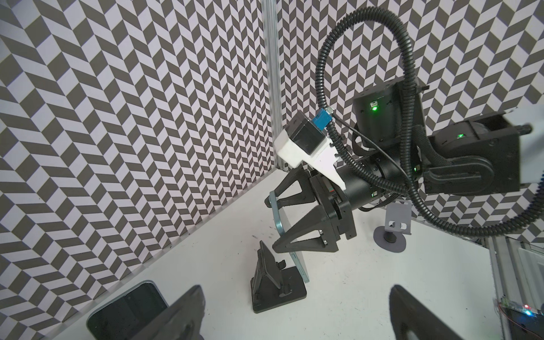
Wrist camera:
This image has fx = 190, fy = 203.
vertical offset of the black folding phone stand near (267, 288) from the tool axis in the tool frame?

Down 28.3 cm

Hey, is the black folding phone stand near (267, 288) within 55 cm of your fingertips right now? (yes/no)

Yes

